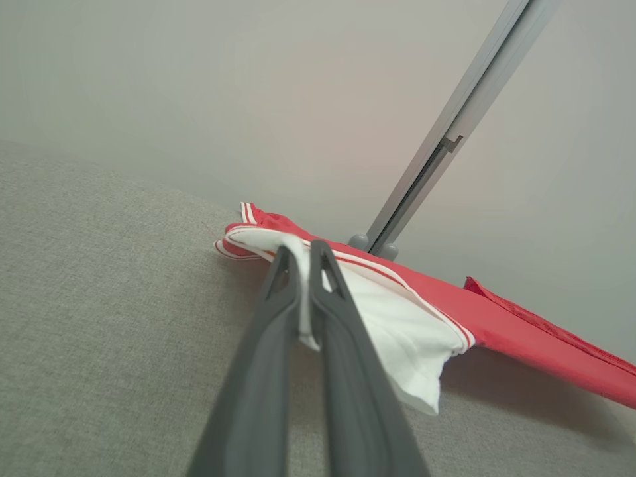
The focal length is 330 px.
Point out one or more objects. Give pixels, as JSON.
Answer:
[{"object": "white sleeve", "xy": [392, 325]}]

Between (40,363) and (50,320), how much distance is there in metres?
0.030

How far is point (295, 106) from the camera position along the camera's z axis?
1.867 feet

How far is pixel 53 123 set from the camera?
58.8 centimetres

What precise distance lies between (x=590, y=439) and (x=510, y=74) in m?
0.529

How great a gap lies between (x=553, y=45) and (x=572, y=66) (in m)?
0.053

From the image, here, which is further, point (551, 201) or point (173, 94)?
point (551, 201)

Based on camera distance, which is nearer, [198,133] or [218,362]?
[218,362]

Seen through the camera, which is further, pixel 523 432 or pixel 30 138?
pixel 30 138

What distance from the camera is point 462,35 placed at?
50.6cm

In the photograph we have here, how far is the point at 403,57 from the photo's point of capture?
0.525 meters

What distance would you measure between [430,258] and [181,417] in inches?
27.28

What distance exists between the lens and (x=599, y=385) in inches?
9.40

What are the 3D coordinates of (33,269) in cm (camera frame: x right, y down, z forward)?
(-19.4, 2.1, 21.4)

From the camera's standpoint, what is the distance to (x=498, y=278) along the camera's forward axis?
0.801 m

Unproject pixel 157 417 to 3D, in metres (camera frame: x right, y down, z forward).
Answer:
(-0.086, 0.096, 0.172)

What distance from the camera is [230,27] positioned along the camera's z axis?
19.66 inches

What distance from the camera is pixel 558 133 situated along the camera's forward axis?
598 millimetres
